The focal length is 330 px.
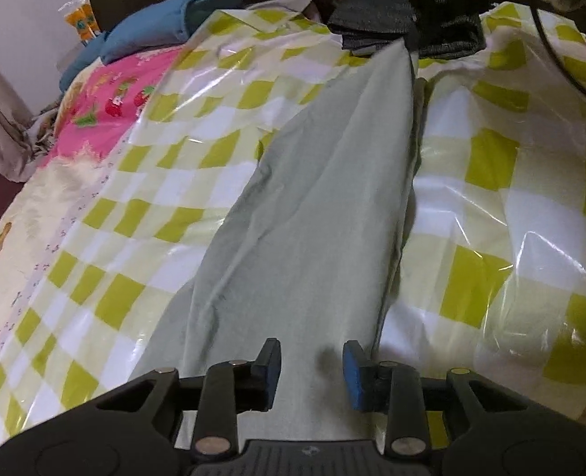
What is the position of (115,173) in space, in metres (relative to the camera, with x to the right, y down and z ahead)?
(-0.303, -0.115, 0.502)

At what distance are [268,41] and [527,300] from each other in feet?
1.769

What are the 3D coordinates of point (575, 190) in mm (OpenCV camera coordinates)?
(187, -37, 160)

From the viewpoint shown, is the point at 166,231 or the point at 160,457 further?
the point at 166,231

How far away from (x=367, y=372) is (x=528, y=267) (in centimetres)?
14.3

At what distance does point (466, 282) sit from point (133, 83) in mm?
686

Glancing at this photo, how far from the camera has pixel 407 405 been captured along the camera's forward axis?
2.77 inches

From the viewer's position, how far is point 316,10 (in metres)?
0.579

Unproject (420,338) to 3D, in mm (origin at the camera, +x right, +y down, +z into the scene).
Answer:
(82, 64, 196)

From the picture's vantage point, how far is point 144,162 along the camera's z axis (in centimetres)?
47.4

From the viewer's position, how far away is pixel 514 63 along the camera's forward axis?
0.275 m

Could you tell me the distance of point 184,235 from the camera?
330mm

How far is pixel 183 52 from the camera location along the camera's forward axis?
54.2 cm

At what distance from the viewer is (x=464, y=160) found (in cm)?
23.2

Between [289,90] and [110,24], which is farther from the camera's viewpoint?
[110,24]

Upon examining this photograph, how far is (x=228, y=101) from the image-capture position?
45.8cm

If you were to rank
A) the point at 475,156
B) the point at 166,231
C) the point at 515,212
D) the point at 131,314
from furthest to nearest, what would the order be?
the point at 166,231, the point at 131,314, the point at 475,156, the point at 515,212

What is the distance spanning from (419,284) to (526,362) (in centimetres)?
9.2

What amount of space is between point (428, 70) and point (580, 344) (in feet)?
1.150

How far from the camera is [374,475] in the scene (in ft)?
0.156

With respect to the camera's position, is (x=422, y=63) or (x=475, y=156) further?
(x=422, y=63)

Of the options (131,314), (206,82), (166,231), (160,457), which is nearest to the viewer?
(160,457)

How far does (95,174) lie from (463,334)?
0.623m
